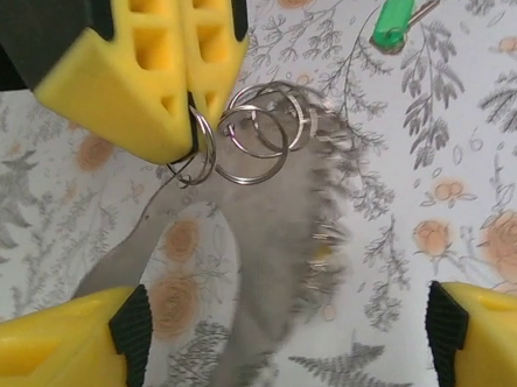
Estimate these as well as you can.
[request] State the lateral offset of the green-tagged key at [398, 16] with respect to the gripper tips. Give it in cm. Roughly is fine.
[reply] 8 centimeters to the right.
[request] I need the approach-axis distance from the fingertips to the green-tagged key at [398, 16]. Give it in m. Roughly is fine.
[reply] 0.25 meters.
